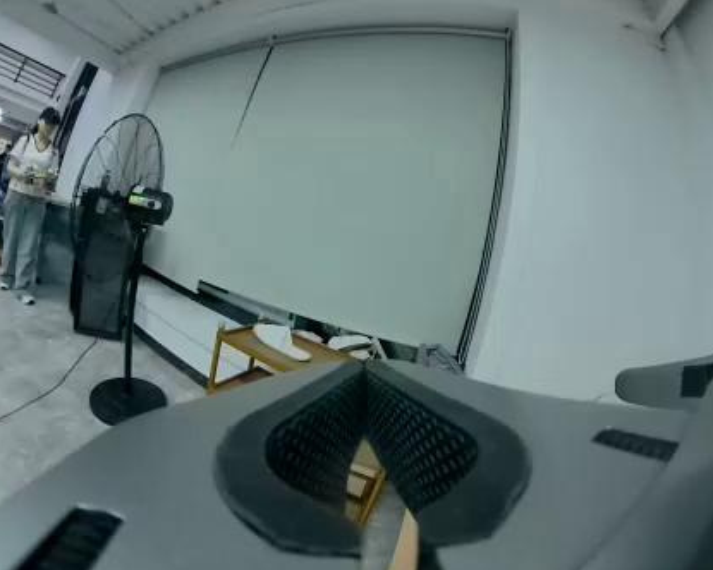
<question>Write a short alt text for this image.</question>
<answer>Gripper's view of a room with a standing fan</answer>
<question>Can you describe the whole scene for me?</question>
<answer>A dark gripper fills the bottom of a wide-angle view of a room with white walls and a grey floor. A large pale blind covers much of the back wall, with a small wooden cart holding some white items in front of it. On the left there is a black standing fan, and a person in a light top stands further back.</answer>
<question>What depth does the camera see the surface at <346, 14> at? No need to be exact.</question>
<answer>1.1 metres</answer>
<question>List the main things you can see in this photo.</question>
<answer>Standing fan, person, large pale blind, wooden cart, gripper</answer>
<question>Would you say the surface at <456, 229> or the point at <243, 340> is farther from the camera?</question>
<answer>the surface at <456, 229></answer>
